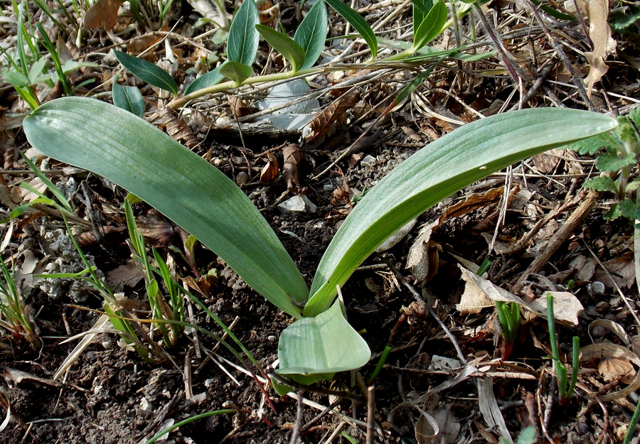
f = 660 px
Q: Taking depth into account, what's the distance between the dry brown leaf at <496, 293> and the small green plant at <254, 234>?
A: around 10.0 centimetres
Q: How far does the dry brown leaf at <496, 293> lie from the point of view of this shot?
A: around 26.6 centimetres
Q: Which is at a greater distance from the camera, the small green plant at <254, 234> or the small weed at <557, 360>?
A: the small green plant
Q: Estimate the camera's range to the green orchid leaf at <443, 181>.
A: around 22.3 centimetres
